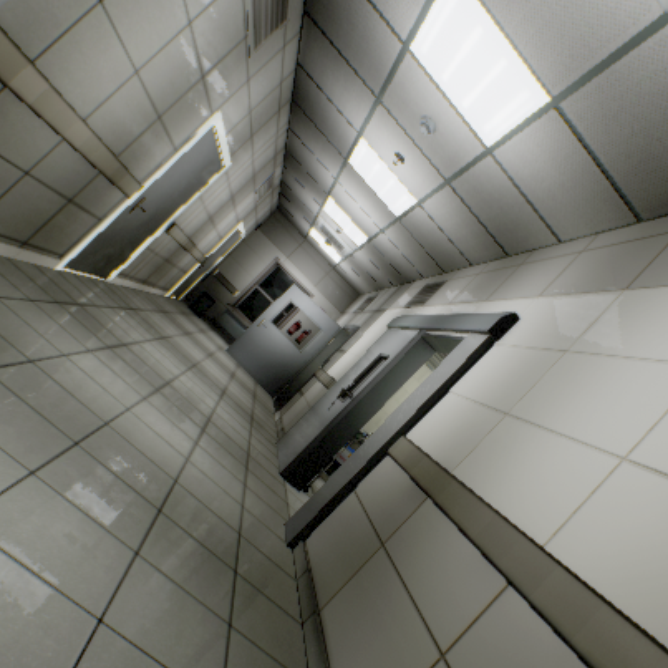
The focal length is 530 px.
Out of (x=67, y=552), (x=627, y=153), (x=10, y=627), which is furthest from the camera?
(x=627, y=153)

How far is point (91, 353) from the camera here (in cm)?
402

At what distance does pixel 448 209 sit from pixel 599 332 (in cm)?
332

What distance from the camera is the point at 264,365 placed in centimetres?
1125

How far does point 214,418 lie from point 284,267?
9.12m

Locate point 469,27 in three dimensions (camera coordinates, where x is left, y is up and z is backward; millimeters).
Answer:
(-893, 1939, -3546)

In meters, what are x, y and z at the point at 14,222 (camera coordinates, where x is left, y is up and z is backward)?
(2.27, 0.76, -4.18)

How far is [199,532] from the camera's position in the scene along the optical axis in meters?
2.78

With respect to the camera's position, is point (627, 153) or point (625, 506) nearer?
point (625, 506)

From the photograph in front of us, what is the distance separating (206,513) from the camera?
10.1 ft

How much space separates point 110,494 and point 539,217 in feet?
12.6

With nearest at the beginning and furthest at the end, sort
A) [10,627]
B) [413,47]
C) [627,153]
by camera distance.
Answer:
[10,627] < [627,153] < [413,47]

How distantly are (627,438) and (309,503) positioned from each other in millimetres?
2642

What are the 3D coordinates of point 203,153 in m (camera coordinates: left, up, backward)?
(1.37, 1.91, -6.15)

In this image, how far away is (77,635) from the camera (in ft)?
5.05

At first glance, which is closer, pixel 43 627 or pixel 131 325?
pixel 43 627

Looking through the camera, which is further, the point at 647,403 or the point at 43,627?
the point at 647,403

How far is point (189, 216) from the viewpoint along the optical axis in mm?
7892

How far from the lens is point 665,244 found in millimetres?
2999

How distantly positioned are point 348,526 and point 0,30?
306cm

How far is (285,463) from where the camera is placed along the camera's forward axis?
18.5ft

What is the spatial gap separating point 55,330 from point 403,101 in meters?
3.42

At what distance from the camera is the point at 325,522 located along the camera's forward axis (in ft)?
12.1
